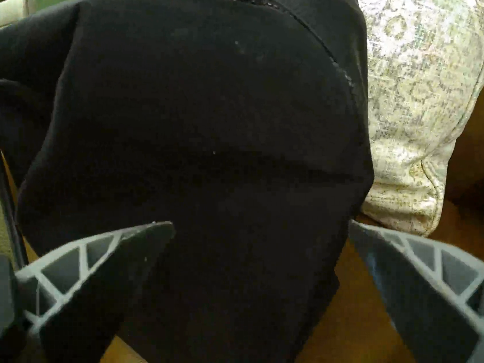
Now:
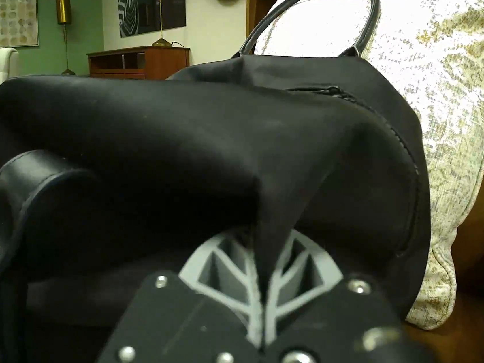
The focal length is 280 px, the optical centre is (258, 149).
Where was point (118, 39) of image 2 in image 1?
out of view
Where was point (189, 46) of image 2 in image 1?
out of view
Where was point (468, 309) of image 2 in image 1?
[463, 225]
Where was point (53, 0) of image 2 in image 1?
out of view
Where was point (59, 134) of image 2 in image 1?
[22, 82]
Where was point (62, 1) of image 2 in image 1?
out of view
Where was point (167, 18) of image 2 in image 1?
out of view
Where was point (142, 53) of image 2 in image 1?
out of view
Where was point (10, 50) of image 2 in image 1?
out of view
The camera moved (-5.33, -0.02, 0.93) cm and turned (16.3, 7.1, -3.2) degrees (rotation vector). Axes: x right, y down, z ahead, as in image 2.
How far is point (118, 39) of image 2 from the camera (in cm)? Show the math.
Match in image 1: out of view, so can't triangulate
Depth ≈ 354.8 cm
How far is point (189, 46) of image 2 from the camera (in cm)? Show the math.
Match in image 1: out of view, so can't triangulate
Depth ≈ 261.6 cm
